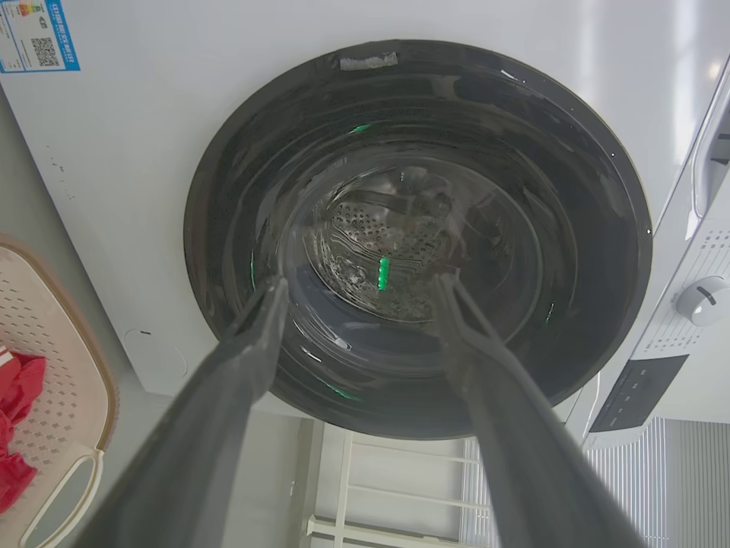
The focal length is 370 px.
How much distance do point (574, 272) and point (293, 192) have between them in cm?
30.3

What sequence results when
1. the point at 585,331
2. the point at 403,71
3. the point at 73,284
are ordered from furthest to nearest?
1. the point at 73,284
2. the point at 585,331
3. the point at 403,71

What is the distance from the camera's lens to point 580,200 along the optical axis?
1.098ft

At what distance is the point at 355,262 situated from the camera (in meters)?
0.490

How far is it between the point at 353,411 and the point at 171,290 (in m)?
0.305

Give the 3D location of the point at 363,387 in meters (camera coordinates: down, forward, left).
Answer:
(0.157, 0.524, 0.002)

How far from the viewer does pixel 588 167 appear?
316mm

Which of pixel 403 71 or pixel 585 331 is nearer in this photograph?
pixel 403 71

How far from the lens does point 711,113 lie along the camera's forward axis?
311 mm

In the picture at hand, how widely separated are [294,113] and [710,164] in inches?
15.56

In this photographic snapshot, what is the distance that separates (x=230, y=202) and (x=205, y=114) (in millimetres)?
93

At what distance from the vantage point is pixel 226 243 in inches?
16.61

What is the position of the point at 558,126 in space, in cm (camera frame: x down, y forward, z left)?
(-12.3, 30.2, -16.1)

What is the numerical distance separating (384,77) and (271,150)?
0.126 m

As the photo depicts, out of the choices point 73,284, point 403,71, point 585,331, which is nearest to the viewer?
point 403,71

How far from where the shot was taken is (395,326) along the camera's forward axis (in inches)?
20.85

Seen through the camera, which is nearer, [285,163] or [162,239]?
[285,163]

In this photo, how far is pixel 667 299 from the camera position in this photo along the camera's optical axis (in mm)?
434

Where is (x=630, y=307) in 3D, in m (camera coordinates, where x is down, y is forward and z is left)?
(0.035, 0.385, -0.280)

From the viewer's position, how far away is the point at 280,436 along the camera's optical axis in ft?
4.199

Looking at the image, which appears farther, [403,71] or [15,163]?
[15,163]

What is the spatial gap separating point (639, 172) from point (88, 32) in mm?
564

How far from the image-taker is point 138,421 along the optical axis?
2.161 feet
